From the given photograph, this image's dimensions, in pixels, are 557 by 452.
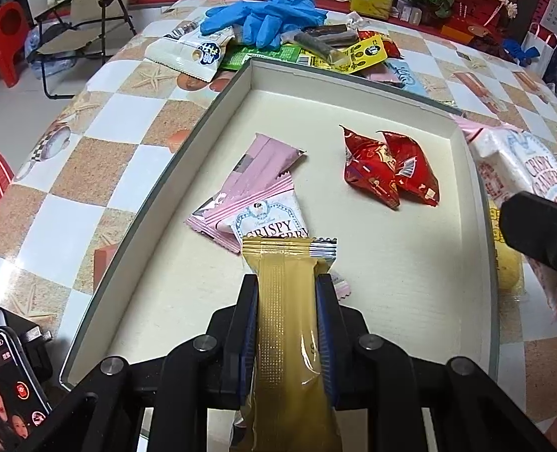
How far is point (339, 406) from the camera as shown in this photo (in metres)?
0.07

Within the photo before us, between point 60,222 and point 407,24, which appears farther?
point 407,24

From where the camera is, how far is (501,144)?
0.278 feet

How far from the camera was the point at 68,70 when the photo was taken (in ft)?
4.11

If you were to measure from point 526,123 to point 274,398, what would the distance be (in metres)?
0.44

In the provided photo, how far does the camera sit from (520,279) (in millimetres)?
164

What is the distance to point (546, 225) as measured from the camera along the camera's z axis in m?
0.06

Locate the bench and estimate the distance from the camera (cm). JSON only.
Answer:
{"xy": [100, 0], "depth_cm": 81.5}

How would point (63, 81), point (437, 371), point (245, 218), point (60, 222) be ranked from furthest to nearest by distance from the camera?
point (63, 81), point (60, 222), point (245, 218), point (437, 371)

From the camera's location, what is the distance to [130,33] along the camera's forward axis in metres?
1.23

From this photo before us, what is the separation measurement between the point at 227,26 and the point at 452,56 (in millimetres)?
347

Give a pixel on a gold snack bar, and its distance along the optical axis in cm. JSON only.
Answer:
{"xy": [288, 346], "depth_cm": 9.7}

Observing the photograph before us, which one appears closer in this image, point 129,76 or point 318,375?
point 318,375

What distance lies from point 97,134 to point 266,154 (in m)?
0.16

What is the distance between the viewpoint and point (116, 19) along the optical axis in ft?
3.44

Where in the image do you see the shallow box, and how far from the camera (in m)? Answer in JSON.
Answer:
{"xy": [174, 186], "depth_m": 0.188}

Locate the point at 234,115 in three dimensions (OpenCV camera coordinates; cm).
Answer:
(-3.9, -9.5, 25.2)

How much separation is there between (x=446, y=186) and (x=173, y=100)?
259 millimetres

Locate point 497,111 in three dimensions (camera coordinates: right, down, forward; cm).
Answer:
(28.2, -14.4, 30.1)

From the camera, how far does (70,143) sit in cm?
22.3
